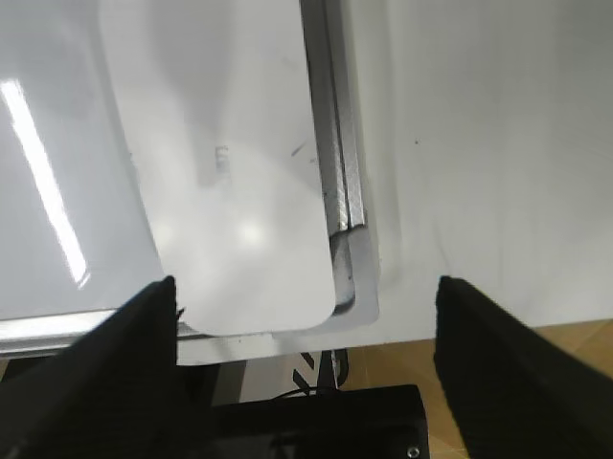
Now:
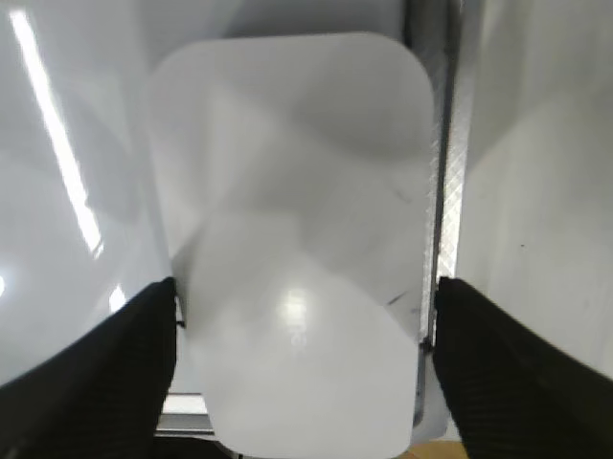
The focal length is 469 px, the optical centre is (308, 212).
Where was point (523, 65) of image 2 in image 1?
out of view
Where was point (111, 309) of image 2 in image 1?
[88, 234]
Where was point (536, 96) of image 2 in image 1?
out of view
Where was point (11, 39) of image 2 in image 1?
out of view
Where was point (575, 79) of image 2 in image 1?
out of view
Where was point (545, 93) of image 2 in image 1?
out of view
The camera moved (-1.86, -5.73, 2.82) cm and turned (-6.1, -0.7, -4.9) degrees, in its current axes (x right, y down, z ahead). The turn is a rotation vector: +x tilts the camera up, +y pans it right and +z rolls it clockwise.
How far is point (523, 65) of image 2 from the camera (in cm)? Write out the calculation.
Same point in image 1: out of view, so can't triangulate
Depth by eye ≈ 12.4 cm
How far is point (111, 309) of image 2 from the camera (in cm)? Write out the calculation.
Same point in image 1: (88, 234)
Lens distortion: small
Without the rotation = (88, 234) rotated by (6.1, 0.7, 4.9) degrees = (95, 165)
Shift in y = 165 − 309 = -144 px
Pixels from centre = 165 − 212 = -47 px
Depth = (focal length × move down − pixels from centre × move ahead) ÷ shift = (469 × (-5.73) − (-47) × 2.82) ÷ (-144) = (-2687.37 − (-132.54)) ÷ (-144) = -2554.83 ÷ (-144) = 17.7 cm
